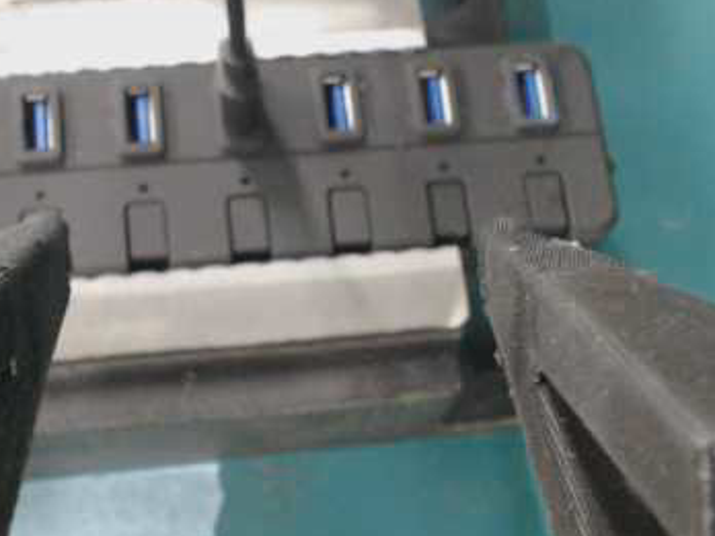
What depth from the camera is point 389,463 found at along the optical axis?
0.311m

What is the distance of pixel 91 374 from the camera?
26.1 cm

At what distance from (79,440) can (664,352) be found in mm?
187

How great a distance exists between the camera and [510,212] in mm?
275

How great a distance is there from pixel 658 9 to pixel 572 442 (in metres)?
0.245

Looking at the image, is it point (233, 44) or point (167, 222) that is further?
point (167, 222)

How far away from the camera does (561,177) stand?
279mm

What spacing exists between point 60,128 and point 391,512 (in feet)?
0.378

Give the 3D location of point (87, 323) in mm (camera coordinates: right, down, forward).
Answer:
(-53, 11, 258)

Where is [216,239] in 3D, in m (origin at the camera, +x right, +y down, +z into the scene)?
(-0.028, -0.006, 0.266)

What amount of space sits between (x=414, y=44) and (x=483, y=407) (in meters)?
0.085

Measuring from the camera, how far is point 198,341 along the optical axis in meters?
0.260

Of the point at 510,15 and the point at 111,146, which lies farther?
the point at 510,15

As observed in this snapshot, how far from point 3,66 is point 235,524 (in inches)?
4.50

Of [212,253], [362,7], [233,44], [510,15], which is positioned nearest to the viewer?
[233,44]

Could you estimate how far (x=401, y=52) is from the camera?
284 mm

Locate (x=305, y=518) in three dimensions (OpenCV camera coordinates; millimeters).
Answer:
(-12, 57, 305)

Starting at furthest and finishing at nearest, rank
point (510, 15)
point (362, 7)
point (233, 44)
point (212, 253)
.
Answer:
1. point (510, 15)
2. point (362, 7)
3. point (212, 253)
4. point (233, 44)

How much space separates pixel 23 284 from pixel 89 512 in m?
0.176

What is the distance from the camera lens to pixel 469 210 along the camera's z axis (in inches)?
10.79

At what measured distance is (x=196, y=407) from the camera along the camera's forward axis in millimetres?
266

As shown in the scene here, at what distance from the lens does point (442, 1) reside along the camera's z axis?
35.3 cm

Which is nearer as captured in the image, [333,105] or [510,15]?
[333,105]
